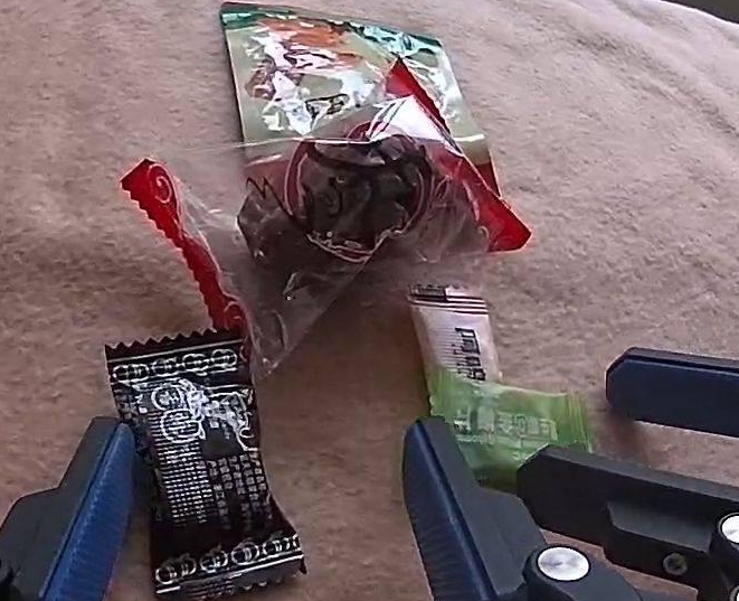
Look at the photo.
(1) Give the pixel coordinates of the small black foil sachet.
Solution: <205, 465>
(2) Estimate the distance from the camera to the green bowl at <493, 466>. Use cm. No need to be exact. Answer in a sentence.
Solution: I can't see the green bowl here.
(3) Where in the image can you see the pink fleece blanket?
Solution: <675, 139>
